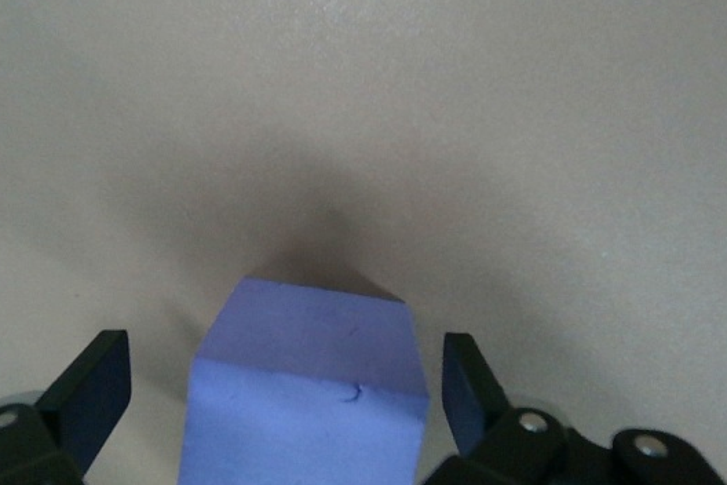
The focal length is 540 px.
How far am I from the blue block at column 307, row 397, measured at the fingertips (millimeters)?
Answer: Roughly 35 mm
